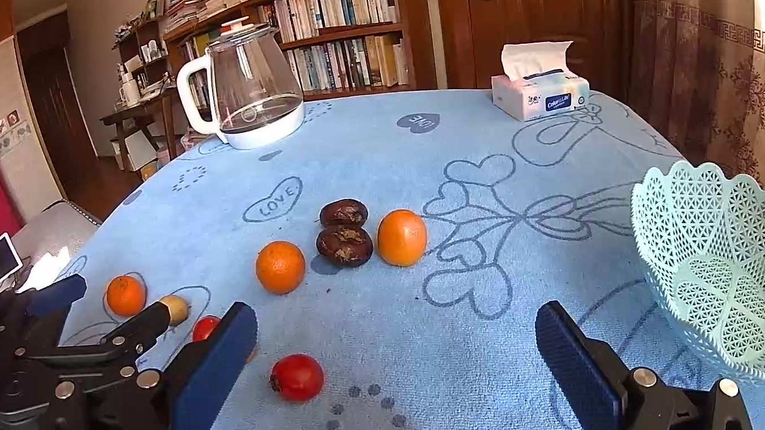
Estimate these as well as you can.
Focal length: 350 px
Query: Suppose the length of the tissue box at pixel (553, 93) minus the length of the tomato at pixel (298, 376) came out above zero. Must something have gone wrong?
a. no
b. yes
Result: a
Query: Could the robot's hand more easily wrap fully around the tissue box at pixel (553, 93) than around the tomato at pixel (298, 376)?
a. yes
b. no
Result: b
